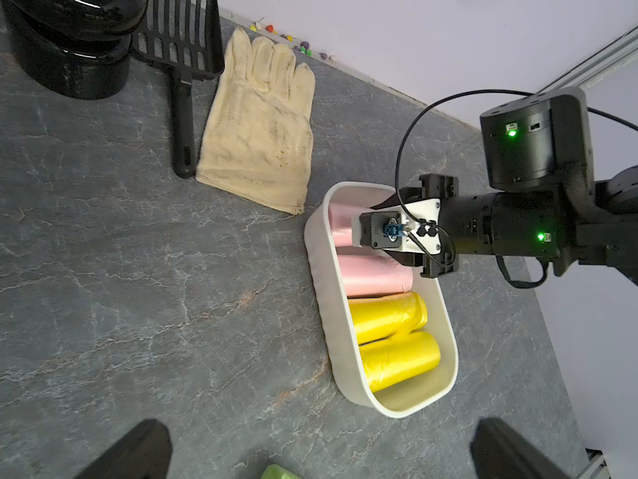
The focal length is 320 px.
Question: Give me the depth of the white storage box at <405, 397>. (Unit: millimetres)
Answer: Somewhere near 359 millimetres.

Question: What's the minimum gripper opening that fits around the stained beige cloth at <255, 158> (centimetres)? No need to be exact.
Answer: Close to 13 centimetres.

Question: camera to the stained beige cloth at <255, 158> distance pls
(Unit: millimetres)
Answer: Maybe 391 millimetres.

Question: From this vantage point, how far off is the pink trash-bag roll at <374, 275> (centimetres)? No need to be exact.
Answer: Roughly 38 centimetres from the viewpoint.

